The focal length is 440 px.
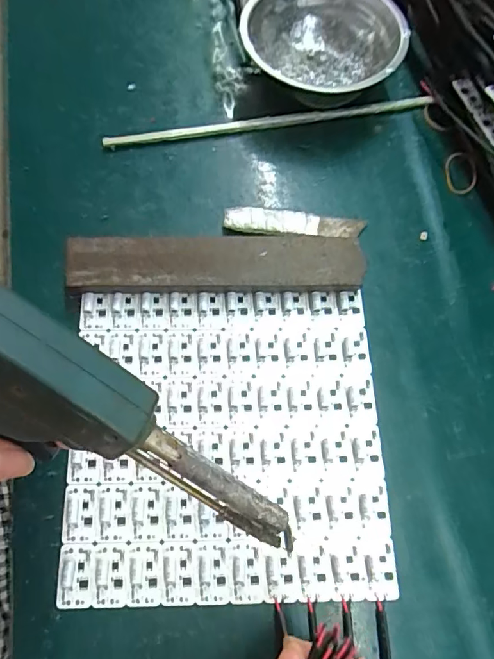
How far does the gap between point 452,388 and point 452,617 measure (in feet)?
0.47

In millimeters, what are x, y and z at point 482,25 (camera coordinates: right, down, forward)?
(175, -219, 386)

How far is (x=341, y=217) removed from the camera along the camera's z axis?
0.36m

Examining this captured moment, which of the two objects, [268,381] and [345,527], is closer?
[345,527]

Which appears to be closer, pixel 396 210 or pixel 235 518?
pixel 235 518

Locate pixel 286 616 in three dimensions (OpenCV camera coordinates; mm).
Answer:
(23, 166, 232)

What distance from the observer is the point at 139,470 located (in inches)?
10.36

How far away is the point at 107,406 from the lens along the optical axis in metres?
0.16

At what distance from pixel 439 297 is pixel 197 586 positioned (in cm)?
25.8

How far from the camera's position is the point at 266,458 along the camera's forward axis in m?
0.27

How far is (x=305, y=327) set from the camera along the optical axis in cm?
31.7

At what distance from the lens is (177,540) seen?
0.25 meters

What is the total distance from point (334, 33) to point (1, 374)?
0.42 m

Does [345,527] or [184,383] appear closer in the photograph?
[345,527]

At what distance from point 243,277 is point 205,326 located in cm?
4.2

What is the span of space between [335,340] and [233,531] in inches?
5.73

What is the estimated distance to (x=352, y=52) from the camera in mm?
429

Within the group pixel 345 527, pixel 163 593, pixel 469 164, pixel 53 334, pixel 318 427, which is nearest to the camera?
pixel 53 334

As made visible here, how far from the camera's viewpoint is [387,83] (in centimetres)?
41.6

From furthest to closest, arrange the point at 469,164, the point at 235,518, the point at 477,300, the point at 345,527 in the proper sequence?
the point at 469,164, the point at 477,300, the point at 345,527, the point at 235,518

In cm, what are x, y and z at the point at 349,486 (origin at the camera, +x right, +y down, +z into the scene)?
(6.4, 10.0, 26.9)

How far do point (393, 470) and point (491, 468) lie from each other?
0.07 metres

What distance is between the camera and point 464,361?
1.034 ft
